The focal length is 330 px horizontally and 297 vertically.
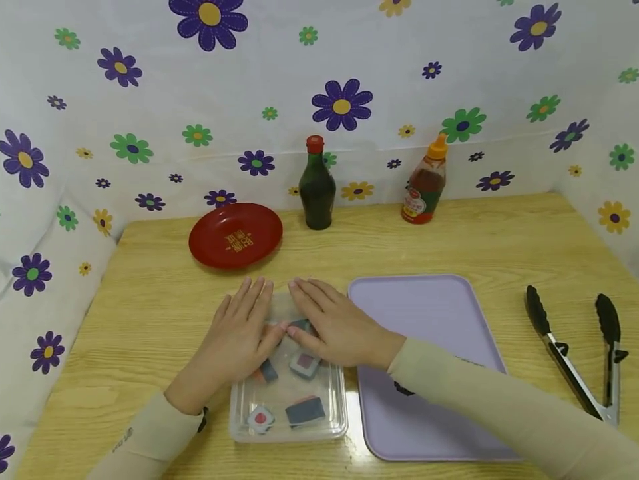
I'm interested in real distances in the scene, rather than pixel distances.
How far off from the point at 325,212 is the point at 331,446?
17.33 inches

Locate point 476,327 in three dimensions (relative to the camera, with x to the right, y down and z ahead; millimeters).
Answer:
(249, 154, 539)

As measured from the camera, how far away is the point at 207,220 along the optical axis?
0.71 meters

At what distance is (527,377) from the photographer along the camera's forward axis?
19.65 inches

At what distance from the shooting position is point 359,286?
59.1 centimetres

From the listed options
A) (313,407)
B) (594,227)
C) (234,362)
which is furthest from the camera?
(594,227)

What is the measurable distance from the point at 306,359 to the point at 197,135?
1.516 ft

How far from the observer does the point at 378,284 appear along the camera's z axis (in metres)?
0.59

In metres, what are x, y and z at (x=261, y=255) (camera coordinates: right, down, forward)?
(-0.121, 0.035, 0.680)

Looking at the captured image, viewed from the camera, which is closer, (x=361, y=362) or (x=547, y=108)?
(x=361, y=362)

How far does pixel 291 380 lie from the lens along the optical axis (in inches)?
19.83

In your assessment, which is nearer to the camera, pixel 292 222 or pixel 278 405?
pixel 278 405

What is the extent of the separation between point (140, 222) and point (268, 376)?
515 millimetres

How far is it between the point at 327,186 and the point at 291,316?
276 millimetres

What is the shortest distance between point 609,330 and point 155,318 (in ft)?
2.47

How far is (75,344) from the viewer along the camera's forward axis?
55.5cm

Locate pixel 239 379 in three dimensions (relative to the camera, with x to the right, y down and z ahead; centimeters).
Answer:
(-10.5, 20.5, 42.7)

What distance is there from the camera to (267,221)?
2.339 feet

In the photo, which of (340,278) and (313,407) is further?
(340,278)

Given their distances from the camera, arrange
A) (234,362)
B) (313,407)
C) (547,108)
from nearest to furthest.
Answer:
1. (234,362)
2. (313,407)
3. (547,108)

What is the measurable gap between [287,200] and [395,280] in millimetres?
302

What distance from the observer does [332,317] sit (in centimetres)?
46.5

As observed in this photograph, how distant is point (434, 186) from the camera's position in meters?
0.63
